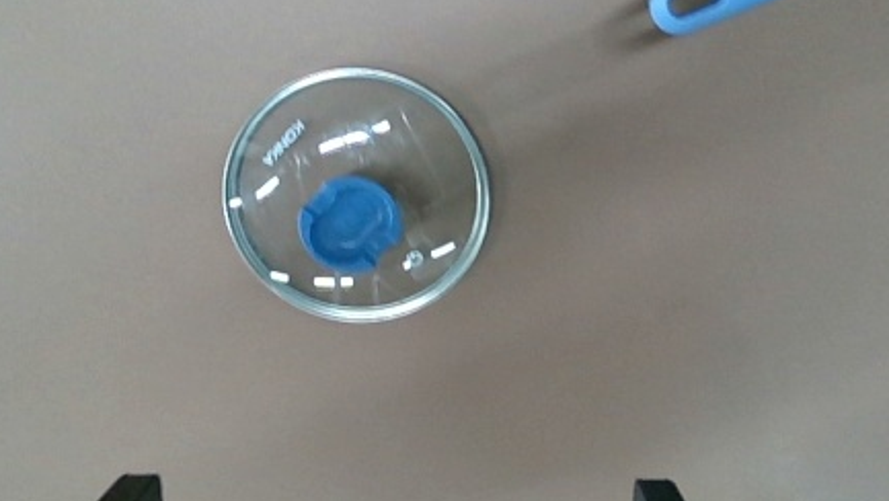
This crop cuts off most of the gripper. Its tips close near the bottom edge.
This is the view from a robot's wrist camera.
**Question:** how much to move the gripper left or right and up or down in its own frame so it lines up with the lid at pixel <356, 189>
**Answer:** Shift 0.046 m left and 0.038 m up.

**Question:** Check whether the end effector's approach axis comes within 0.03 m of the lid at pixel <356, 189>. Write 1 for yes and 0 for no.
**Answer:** 0

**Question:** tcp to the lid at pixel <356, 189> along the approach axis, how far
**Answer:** 0.303 m or so.

